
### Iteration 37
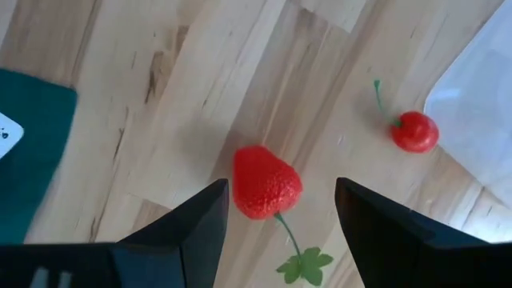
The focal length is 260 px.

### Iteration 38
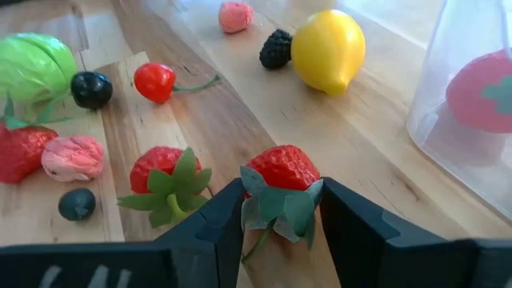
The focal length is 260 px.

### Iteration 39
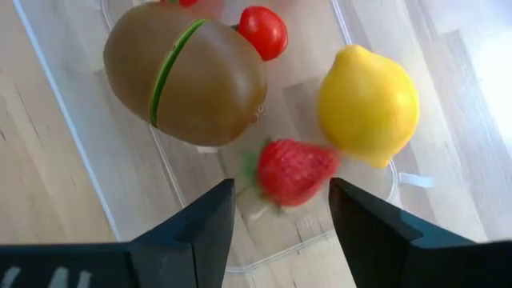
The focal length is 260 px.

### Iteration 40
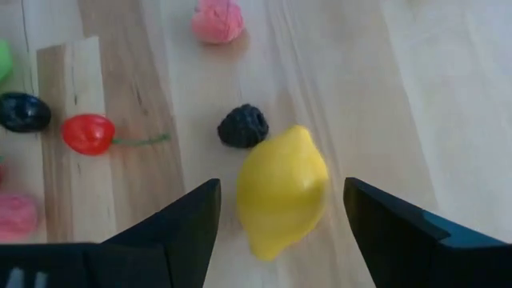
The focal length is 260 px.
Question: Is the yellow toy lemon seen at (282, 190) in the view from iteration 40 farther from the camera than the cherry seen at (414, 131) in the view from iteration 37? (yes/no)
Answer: no

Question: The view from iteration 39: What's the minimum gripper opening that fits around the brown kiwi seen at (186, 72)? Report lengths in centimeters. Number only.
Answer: 6.3

